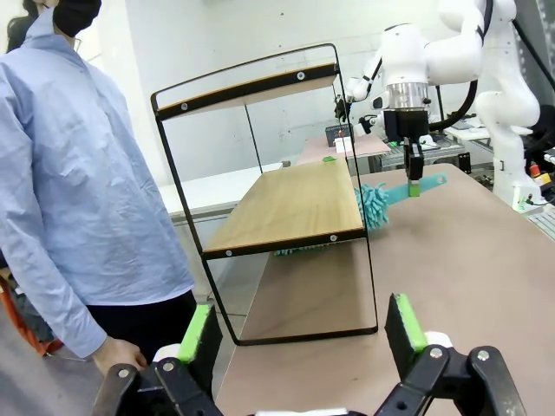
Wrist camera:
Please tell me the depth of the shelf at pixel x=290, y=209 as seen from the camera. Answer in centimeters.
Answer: 45.4
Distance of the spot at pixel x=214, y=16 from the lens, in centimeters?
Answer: 308.6
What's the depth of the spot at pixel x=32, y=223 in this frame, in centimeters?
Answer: 40.7
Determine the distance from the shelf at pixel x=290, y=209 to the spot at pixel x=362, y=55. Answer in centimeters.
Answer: 336.7
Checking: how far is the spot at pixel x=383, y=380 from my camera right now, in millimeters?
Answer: 319
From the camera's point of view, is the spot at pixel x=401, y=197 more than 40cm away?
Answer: Yep
